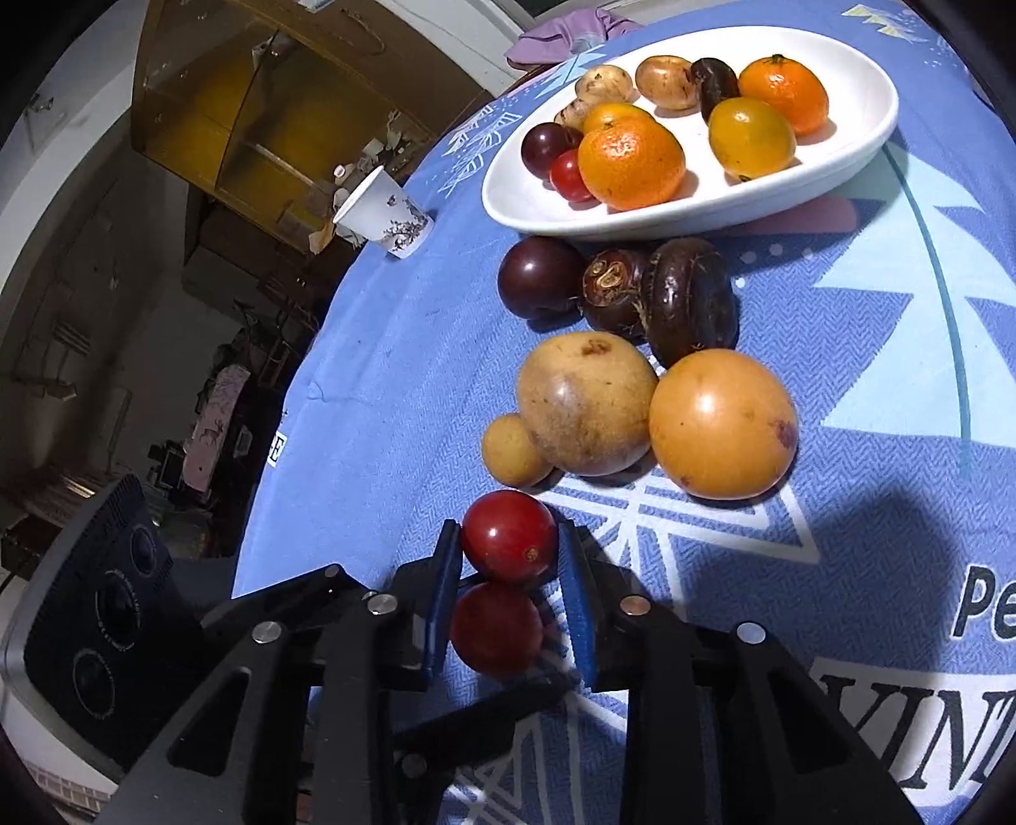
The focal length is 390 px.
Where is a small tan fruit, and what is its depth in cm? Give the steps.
Position in the image: (515, 448)
Edges: (491, 423), (533, 487)
Size in pixels = √((533 − 491)² + (487 − 423)²) = 77 px
Physical size ≈ 2.7 cm
Distance from the camera = focal length × physical size ÷ size in pixels = 390 × 2.7 ÷ 77 = 13.7 cm
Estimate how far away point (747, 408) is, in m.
0.07
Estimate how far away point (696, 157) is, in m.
0.14
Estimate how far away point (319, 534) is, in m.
0.24
